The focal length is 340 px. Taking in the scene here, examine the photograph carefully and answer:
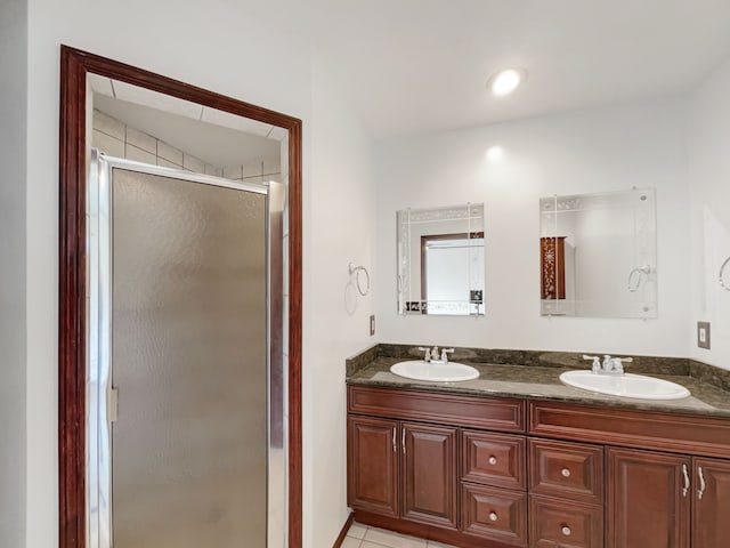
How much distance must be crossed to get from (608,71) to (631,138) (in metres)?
0.53

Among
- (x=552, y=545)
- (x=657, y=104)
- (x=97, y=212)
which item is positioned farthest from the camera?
(x=657, y=104)

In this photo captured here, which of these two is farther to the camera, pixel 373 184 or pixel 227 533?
pixel 373 184

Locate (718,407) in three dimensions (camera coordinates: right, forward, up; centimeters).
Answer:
(154, 148, -58)

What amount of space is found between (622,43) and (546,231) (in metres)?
1.02

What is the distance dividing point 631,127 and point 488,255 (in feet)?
3.67

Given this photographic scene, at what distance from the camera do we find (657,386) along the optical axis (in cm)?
183

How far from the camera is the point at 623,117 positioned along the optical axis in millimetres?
2086

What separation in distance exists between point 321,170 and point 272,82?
16.8 inches

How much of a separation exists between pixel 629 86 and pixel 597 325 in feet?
4.54

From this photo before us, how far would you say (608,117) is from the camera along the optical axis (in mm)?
2111

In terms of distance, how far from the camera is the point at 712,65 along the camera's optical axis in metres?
1.72

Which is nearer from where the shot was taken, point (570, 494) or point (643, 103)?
point (570, 494)

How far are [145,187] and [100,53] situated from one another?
41 cm

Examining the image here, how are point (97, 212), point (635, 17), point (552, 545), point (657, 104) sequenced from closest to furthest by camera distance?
1. point (97, 212)
2. point (635, 17)
3. point (552, 545)
4. point (657, 104)

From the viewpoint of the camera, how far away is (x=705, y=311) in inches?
72.4

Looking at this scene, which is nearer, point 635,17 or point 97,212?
point 97,212

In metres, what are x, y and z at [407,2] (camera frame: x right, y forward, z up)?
(0.17, 1.33, 1.06)

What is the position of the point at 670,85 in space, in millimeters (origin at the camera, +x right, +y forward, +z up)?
(1687, 1880, 1044)

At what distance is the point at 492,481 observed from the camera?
1759 millimetres

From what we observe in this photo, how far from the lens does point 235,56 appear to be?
1378mm

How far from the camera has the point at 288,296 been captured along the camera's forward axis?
1.53 metres

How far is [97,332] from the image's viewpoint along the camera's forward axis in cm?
109
